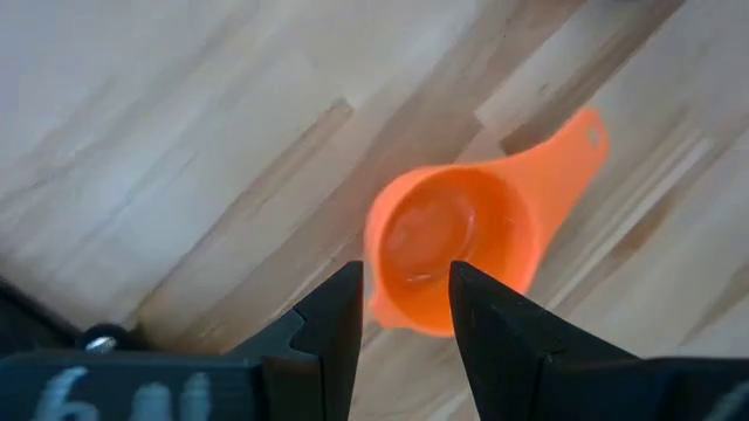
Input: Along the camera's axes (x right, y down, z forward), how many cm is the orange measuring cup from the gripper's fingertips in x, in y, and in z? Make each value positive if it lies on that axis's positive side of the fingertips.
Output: (4.5, -2.0, 9.2)
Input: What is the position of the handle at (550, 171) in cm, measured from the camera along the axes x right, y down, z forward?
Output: (8.1, -2.0, 17.6)
